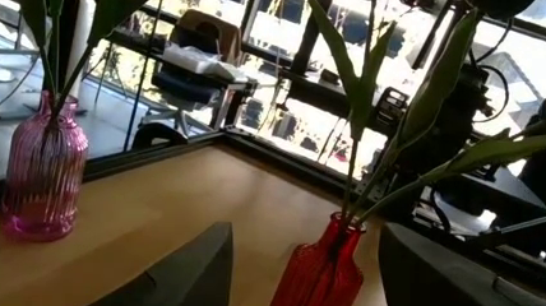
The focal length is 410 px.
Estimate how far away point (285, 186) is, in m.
0.720
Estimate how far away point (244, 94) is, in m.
2.377
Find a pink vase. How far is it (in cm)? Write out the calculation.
Position in the image: (50, 144)
Endpoints: (34, 240), (53, 123)
Size in pixels = sqrt((53 - 34)^2 + (240 - 123)^2) = 119 px
True size: about 10.5 cm
Depth = focal length * true size / size in pixels = 410 * 10.5 / 119 = 36.2 cm
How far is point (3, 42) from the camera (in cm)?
387.4
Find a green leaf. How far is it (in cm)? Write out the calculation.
Position in the image: (443, 75)
Endpoints: (405, 141), (478, 14)
Size in pixels = sqrt((478 - 405)^2 + (141 - 14)^2) = 146 px
True size: about 8.3 cm
Depth = focal length * true size / size in pixels = 410 * 8.3 / 146 = 23.3 cm
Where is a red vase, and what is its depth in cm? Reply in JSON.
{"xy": [322, 279], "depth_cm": 31.8}
